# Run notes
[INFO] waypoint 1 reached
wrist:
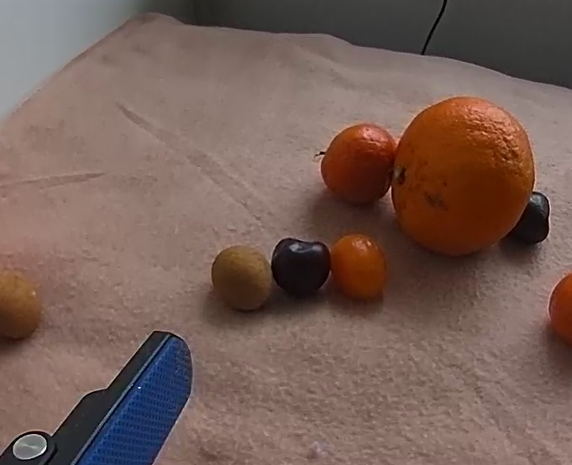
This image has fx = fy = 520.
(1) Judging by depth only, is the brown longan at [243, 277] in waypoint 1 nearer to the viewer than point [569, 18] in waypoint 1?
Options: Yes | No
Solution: Yes
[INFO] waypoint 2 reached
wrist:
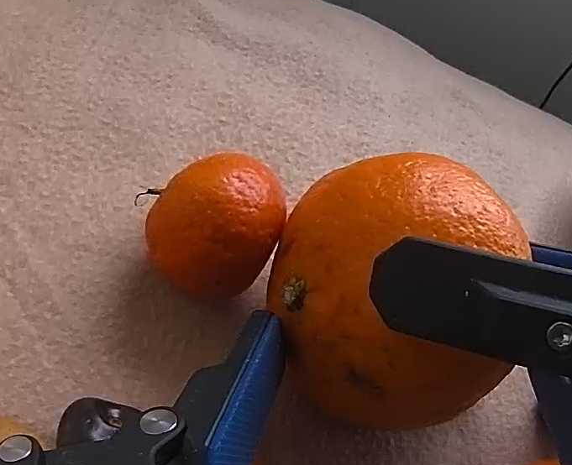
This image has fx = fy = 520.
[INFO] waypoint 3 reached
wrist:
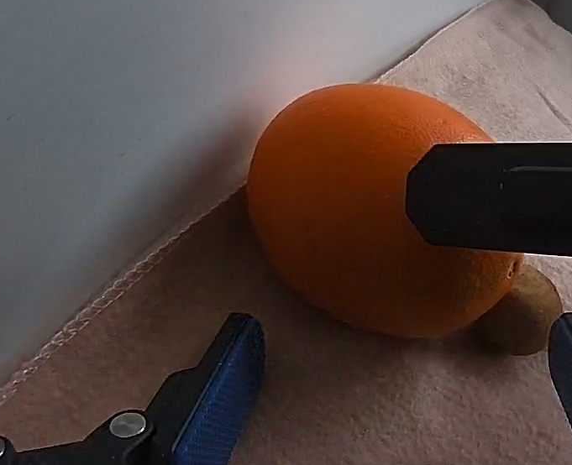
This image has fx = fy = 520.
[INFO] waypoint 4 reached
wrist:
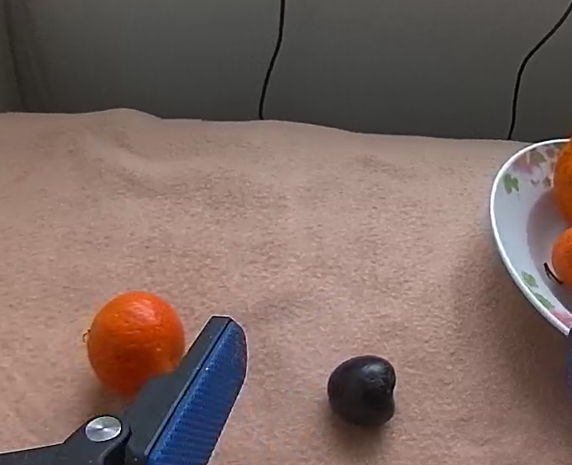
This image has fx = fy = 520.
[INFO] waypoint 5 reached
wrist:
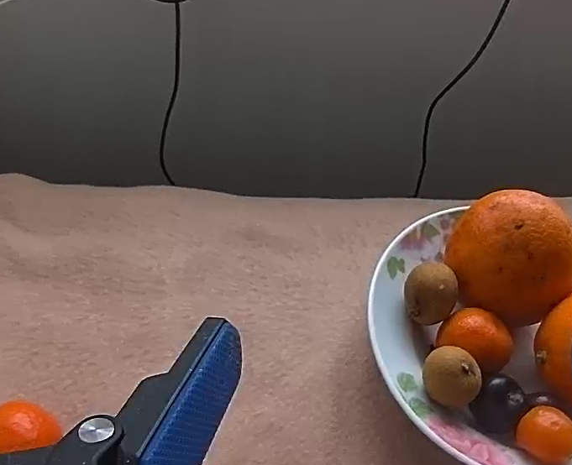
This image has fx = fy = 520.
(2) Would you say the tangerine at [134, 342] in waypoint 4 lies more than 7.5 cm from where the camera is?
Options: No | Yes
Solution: Yes
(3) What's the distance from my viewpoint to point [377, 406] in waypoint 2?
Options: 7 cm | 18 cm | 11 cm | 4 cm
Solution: 11 cm
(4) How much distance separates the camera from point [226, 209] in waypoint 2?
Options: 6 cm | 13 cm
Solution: 13 cm
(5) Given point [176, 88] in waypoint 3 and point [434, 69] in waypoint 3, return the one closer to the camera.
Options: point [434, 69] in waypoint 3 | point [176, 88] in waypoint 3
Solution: point [176, 88] in waypoint 3
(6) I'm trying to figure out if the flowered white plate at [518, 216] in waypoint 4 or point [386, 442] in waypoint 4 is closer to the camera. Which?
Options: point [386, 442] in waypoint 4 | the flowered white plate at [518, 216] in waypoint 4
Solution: point [386, 442] in waypoint 4
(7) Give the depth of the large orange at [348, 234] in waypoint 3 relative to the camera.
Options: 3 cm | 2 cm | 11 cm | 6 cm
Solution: 11 cm
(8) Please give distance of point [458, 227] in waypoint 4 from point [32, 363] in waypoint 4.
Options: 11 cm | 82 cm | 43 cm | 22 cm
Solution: 22 cm
